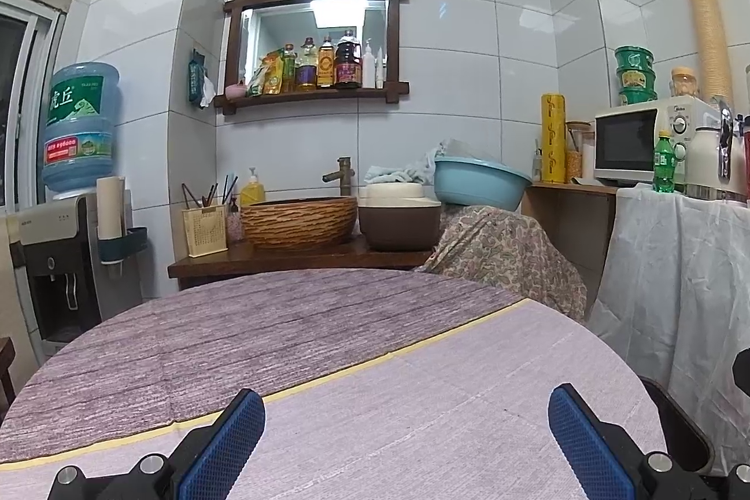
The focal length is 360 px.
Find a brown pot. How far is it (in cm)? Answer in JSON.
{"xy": [400, 224], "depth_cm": 92.1}
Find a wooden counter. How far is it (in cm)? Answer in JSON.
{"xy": [290, 259], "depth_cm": 91.7}
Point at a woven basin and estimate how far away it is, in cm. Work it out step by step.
Location: (299, 221)
Opposite edges: (298, 199), (301, 250)
Size in the image = √((301 - 298)² + (250 - 199)²) = 51 px
True size ≈ 14.3 cm
Depth = focal length · true size / size in the image = 360 · 14.3 / 51 = 100.9 cm
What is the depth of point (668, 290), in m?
0.623
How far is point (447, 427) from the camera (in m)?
0.273
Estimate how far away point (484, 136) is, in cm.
133.5
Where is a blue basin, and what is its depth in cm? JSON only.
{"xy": [481, 184], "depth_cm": 101.4}
